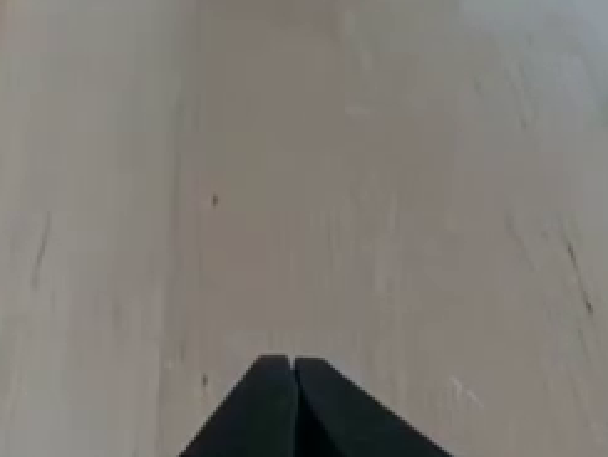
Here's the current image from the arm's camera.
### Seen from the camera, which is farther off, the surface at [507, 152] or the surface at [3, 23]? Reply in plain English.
The farther one is the surface at [507, 152].

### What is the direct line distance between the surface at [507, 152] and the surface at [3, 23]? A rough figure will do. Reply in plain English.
Around 15 centimetres, point to point.

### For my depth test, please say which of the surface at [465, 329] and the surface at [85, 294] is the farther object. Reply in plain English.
The farther one is the surface at [465, 329].

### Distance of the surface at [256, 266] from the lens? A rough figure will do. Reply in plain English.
Estimated at 19 centimetres.

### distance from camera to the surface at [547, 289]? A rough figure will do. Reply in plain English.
Depth: 22 centimetres.

